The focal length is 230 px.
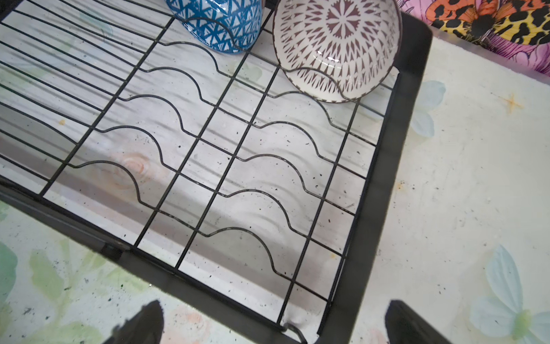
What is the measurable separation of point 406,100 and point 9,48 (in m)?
0.386

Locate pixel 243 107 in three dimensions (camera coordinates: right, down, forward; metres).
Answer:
(-0.032, -0.061, 0.238)

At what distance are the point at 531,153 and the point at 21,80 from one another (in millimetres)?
563

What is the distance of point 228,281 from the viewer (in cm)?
19.8

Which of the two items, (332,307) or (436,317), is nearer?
(332,307)

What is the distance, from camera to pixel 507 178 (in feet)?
0.841

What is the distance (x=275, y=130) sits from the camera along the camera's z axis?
0.238 metres

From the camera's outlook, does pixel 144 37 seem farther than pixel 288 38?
Yes

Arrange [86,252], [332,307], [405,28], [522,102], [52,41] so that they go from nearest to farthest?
[332,307] → [86,252] → [405,28] → [52,41] → [522,102]

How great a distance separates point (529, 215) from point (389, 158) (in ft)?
0.651

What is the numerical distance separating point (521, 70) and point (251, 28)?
1.270ft

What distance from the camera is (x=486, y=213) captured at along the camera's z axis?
241 millimetres

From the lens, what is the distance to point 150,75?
24.6 centimetres

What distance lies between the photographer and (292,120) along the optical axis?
24.2 centimetres

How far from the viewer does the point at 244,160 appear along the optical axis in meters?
0.222

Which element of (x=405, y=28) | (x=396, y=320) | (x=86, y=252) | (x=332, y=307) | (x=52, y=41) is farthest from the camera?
(x=52, y=41)

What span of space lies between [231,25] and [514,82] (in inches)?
14.37

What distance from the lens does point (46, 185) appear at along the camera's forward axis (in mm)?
208

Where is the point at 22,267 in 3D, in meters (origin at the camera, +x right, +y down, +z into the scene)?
(-0.216, 0.076, 0.191)

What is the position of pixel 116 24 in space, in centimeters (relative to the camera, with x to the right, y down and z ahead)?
(-17.8, -15.4, 26.5)

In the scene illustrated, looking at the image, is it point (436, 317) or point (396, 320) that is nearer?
point (396, 320)

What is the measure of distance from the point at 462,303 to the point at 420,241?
0.204 ft

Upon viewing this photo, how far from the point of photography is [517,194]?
25.1 cm
